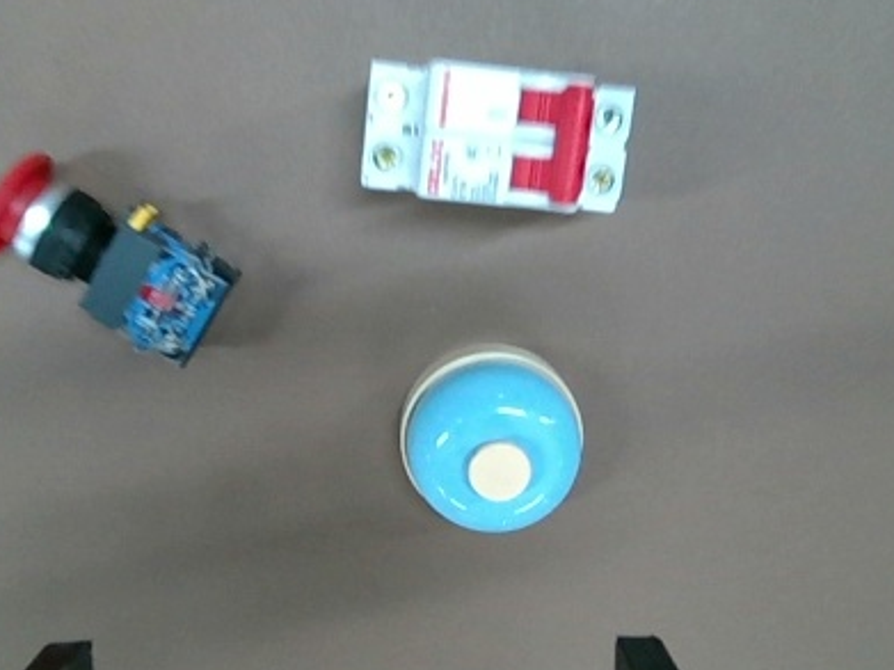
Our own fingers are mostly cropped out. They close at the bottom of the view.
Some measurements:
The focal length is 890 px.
To be level with the breaker, the gripper must still advance 3.3 in.
Measured against the claw, the breaker lies right.
From the hand camera's perspective, the breaker is offset from the gripper centerline by 4.0 in up.
